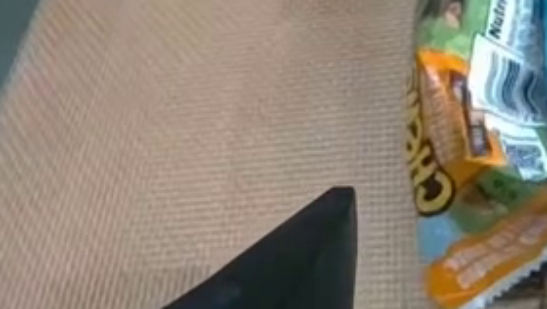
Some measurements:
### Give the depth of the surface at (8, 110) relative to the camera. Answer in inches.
7.7 inches

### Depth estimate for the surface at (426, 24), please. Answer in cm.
12.7 centimetres

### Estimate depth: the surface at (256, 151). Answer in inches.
6.2 inches

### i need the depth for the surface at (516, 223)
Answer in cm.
11.0 centimetres

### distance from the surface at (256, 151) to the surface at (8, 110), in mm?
78 millimetres

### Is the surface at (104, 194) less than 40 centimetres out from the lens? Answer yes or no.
Yes

